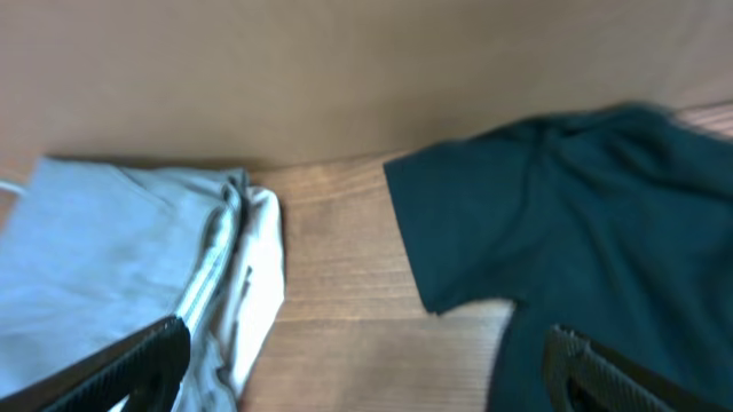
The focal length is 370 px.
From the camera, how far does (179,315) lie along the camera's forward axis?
0.286m

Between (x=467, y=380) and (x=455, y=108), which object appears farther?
(x=455, y=108)

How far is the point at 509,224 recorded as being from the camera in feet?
1.037

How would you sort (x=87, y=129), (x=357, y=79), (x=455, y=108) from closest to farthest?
1. (x=357, y=79)
2. (x=455, y=108)
3. (x=87, y=129)

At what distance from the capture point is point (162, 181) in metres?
0.331

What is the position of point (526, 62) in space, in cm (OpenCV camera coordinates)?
(10.9, -10.0, 25.5)

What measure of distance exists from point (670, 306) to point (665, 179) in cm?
9.5

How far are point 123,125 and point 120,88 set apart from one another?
0.057 m

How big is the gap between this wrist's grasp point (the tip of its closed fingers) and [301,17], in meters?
0.194

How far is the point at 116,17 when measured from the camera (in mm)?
217

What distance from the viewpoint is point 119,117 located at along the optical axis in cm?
31.1

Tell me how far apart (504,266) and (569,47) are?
6.57 inches

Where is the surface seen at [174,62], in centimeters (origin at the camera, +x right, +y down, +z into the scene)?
(-13.2, -9.9, 25.1)

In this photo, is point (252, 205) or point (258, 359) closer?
point (258, 359)

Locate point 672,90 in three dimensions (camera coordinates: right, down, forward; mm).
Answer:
(236, -90, 285)

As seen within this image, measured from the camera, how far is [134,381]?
7.5cm

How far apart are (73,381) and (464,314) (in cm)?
27.9

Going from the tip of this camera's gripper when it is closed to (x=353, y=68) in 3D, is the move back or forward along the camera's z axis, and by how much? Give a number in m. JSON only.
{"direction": "forward", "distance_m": 0.163}

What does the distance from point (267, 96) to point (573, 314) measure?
28.4cm

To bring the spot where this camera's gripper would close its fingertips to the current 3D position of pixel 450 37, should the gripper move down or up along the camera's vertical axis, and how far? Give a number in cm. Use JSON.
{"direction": "up", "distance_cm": 14.1}

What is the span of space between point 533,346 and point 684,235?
134mm

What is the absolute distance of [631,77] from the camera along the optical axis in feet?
0.884

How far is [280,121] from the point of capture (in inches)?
12.65

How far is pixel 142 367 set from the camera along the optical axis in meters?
0.077

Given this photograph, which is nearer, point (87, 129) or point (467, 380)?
point (467, 380)

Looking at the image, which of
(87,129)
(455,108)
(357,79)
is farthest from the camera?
(87,129)

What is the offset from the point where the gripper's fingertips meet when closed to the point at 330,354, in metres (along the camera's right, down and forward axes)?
(-0.032, 0.095, 0.229)
